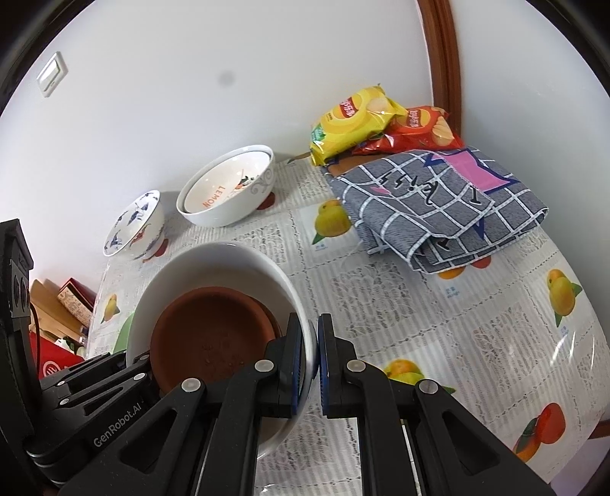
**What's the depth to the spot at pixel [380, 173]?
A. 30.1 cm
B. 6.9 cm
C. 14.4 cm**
A. 30.1 cm

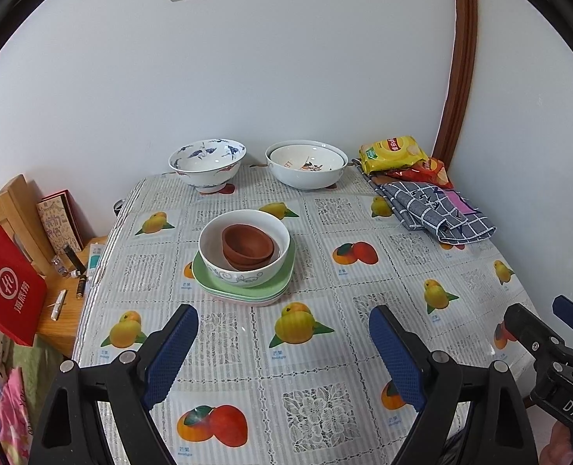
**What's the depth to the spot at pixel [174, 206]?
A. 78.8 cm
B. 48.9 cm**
B. 48.9 cm

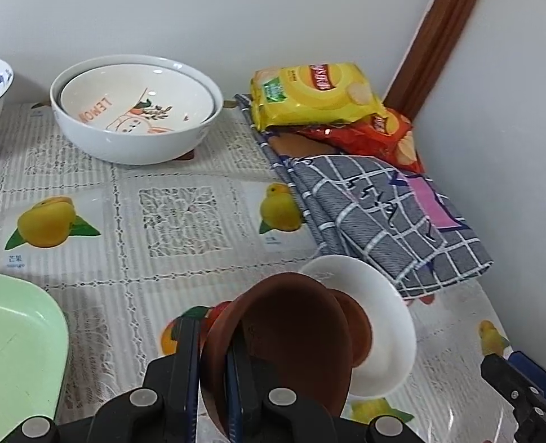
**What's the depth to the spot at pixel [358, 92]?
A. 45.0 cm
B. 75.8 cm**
A. 45.0 cm

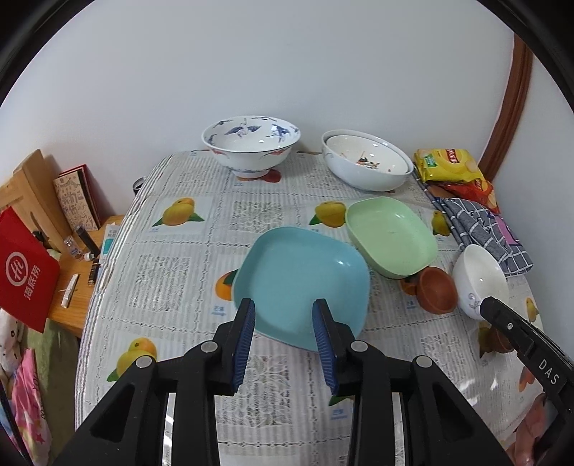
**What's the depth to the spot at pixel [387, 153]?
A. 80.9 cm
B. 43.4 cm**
B. 43.4 cm

